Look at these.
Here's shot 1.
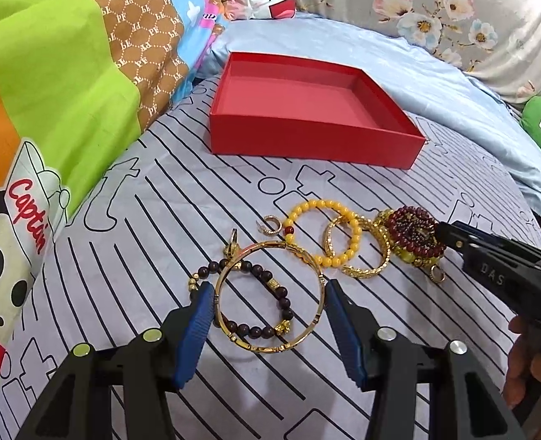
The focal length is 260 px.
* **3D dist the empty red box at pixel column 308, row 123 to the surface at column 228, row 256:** 0.146 m
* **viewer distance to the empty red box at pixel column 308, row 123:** 0.233 m
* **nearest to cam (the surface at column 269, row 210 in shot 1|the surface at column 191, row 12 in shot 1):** the surface at column 269, row 210 in shot 1
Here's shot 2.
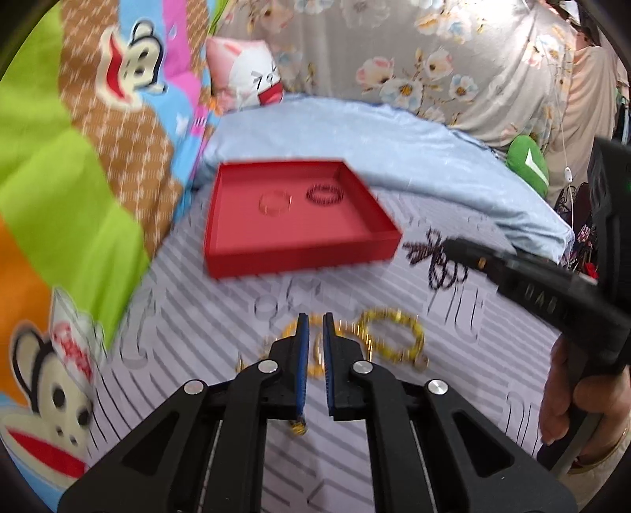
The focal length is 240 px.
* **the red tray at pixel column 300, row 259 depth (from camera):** 0.281 m
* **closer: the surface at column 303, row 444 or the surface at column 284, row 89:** the surface at column 303, row 444
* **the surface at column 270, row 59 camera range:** 0.765 m
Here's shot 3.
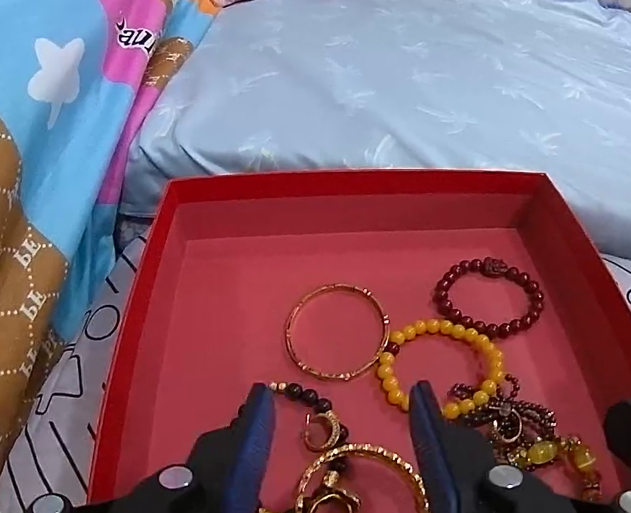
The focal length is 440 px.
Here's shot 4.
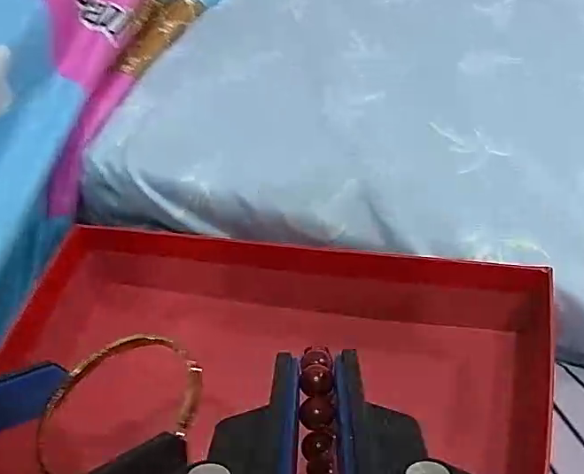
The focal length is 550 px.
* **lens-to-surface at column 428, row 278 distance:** 0.231 m
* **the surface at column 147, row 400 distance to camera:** 0.259 m
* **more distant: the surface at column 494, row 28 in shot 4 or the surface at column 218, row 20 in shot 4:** the surface at column 218, row 20 in shot 4
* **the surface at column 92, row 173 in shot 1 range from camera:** 0.214 m
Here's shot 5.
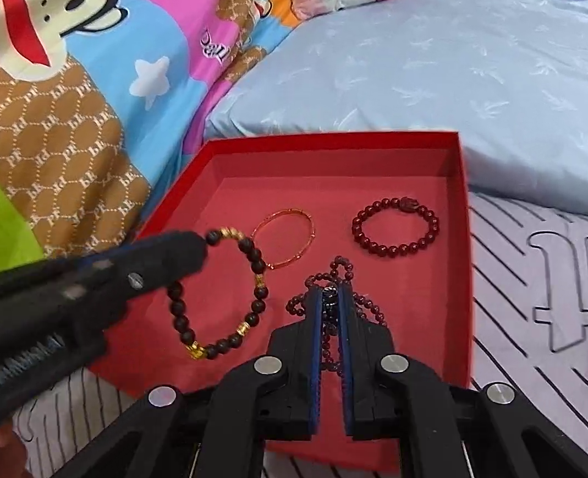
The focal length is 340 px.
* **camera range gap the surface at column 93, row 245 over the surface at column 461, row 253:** 0.107 m
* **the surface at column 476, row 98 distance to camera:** 0.291 m
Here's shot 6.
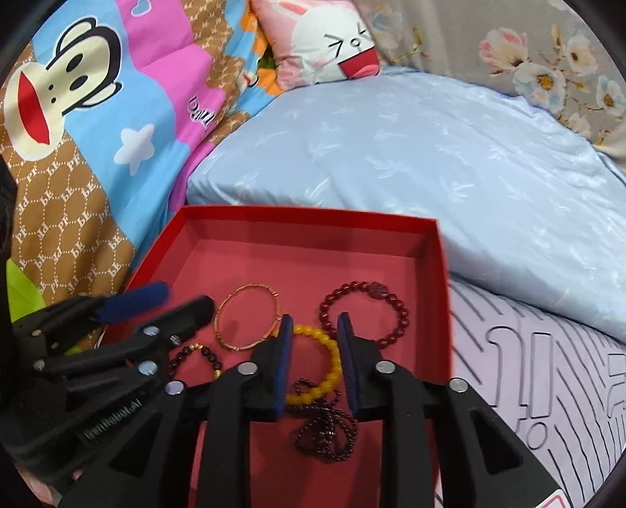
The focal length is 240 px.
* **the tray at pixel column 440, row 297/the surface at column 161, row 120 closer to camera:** the tray at pixel column 440, row 297
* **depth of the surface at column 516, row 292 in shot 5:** 0.191 m
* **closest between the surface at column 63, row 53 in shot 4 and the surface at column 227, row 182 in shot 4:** the surface at column 227, row 182 in shot 4
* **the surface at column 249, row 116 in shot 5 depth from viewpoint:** 0.370 m
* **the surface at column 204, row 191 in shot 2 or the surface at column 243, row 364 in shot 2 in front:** the surface at column 243, row 364 in shot 2
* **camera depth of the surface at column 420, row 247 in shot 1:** 0.198 m
